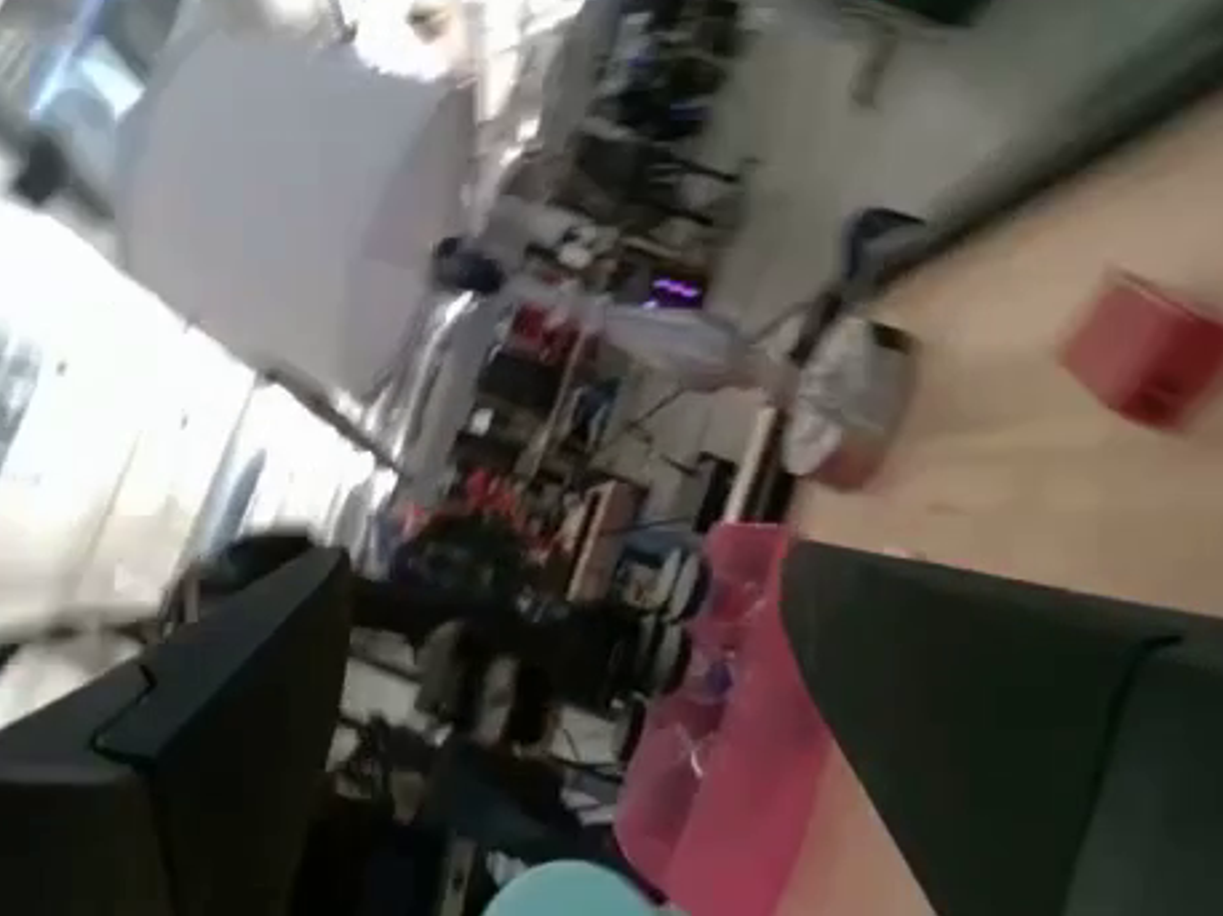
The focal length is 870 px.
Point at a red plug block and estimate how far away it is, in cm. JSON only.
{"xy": [1154, 348], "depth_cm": 32.5}
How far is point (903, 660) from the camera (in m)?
0.082
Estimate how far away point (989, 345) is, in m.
0.506
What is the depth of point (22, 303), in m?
3.208
